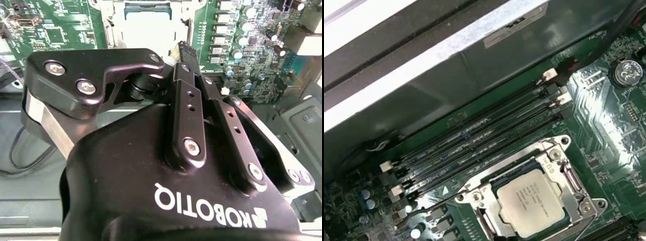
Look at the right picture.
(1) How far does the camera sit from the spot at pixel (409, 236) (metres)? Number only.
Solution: 0.221
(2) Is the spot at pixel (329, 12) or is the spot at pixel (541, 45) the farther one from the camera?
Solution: spot at pixel (329, 12)
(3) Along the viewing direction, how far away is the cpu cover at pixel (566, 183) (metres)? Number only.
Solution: 0.211
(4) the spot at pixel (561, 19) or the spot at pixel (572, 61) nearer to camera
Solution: spot at pixel (561, 19)
